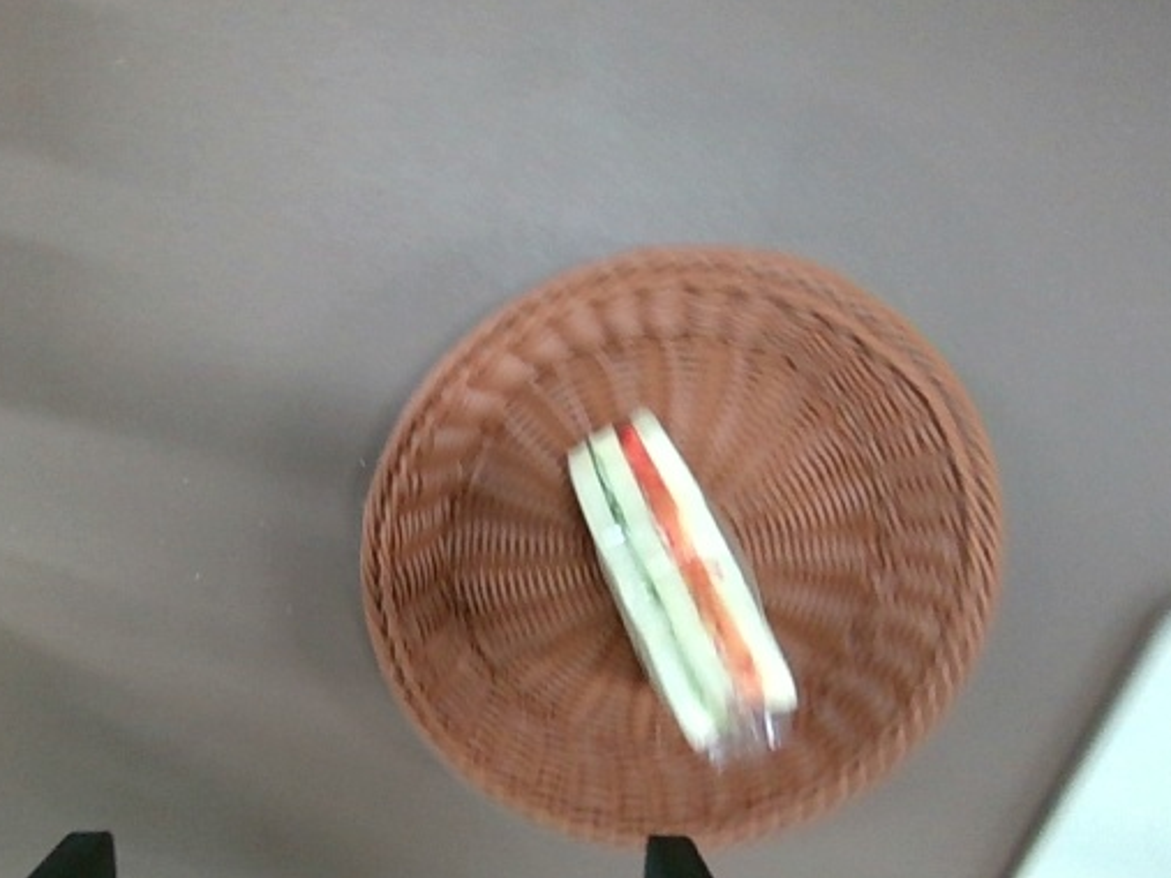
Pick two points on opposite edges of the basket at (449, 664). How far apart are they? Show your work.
True size ≈ 29.1 cm
Edges: (363, 546), (1001, 546)
Apparent size = 1001 − 363 = 638 px
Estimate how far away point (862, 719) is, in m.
0.449
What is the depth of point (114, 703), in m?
0.515
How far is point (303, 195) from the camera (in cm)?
43.3
